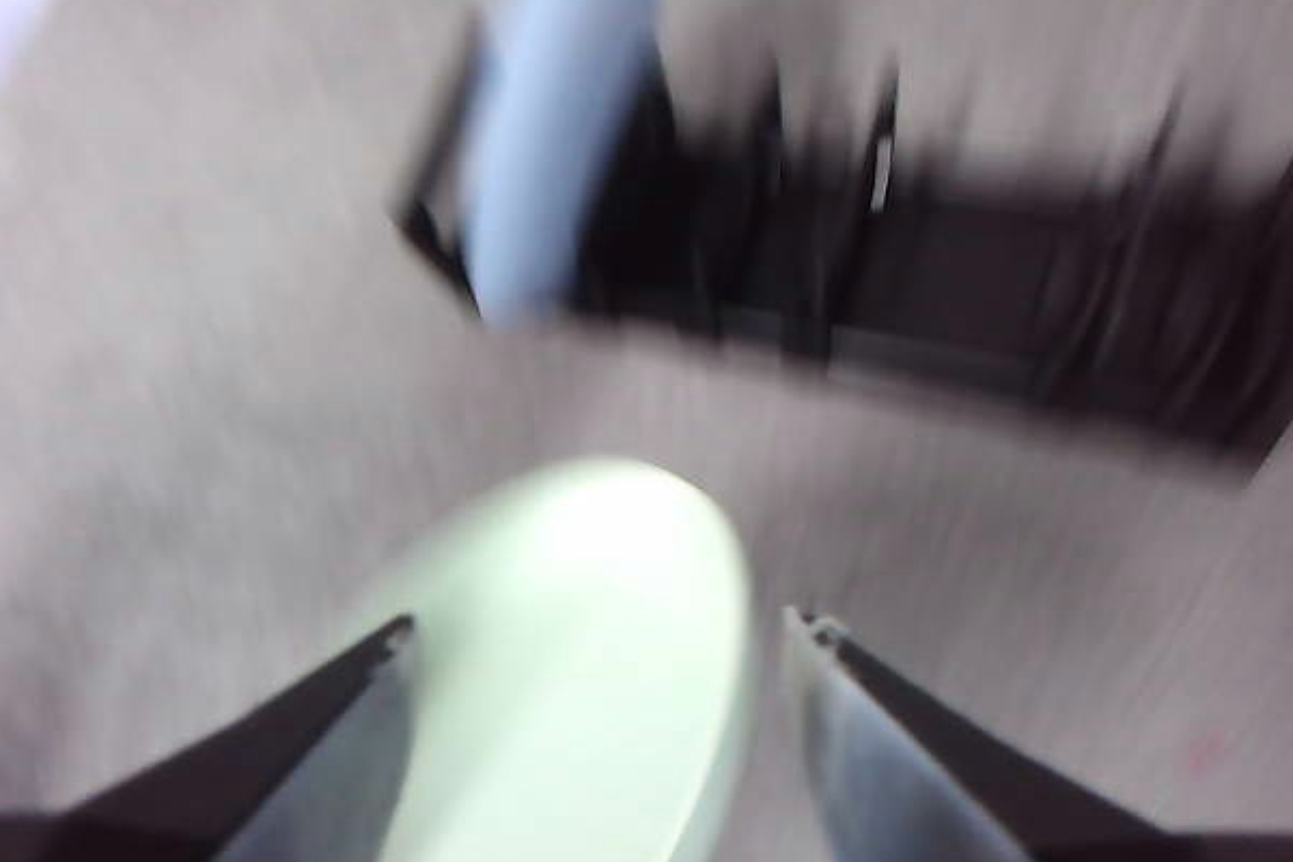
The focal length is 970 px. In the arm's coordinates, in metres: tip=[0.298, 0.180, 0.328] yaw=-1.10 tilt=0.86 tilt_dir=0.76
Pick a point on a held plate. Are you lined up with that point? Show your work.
Held plate: at (572, 692)
Spot straight below the gripper: (851, 826)
Offset right in the image ≈ -0.064 m
Offset up in the image ≈ 0.026 m
Image right, in the arm's axes = (cos(yaw), sin(yaw)) = (cos(-1.10), sin(-1.10)) = (0.454, -0.891)
Image up, in the arm's axes = (-sin(yaw), cos(yaw)) = (0.891, 0.454)
Move = offset right * image right + offset up * image up = -0.064 * (0.454, -0.891) + 0.026 * (0.891, 0.454) = (-0.006, 0.069) m
Goal = tip + move = (0.298, 0.180) + (-0.006, 0.069) = (0.292, 0.249) m
Distance to move = sqrt((-0.006)^2 + 0.069^2) = 0.069 m
Lined up (within 0.02 m)? 0.069 >= 0.02, so no
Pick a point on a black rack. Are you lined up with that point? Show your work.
Black rack: at (884, 261)
Spot straight below the gripper: (851, 826)
Offset right in the image ≈ 0.042 m
Offset up in the image ≈ 0.255 m
Image right, in the arm's axes = (cos(yaw), sin(yaw)) = (cos(-1.10), sin(-1.10)) = (0.454, -0.891)
Image up, in the arm's axes = (-sin(yaw), cos(yaw)) = (0.891, 0.454)
Move = offset right * image right + offset up * image up = 0.042 * (0.454, -0.891) + 0.255 * (0.891, 0.454) = (0.246, 0.078) m
Goal = tip + move = (0.298, 0.180) + (0.246, 0.078) = (0.544, 0.258) m
Distance to move = sqrt(0.246^2 + 0.078^2) = 0.258 m
Lined up (within 0.02 m)? 0.258 >= 0.02, so no
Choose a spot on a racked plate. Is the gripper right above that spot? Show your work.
Racked plate: at (561, 123)
Spot straight below the gripper: (851, 826)
Offset right in the image ≈ -0.068 m
Offset up in the image ≈ 0.237 m
Image right, in the arm's axes = (cos(yaw), sin(yaw)) = (cos(-1.10), sin(-1.10)) = (0.454, -0.891)
Image up, in the arm's axes = (-sin(yaw), cos(yaw)) = (0.891, 0.454)
Move = offset right * image right + offset up * image up = -0.068 * (0.454, -0.891) + 0.237 * (0.891, 0.454) = (0.180, 0.168) m
Goal = tip + move = (0.298, 0.180) + (0.180, 0.168) = (0.478, 0.348) m
Distance to move = sqrt(0.180^2 + 0.168^2) = 0.246 m
Lined up (within 0.02 m)? 0.246 >= 0.02, so no
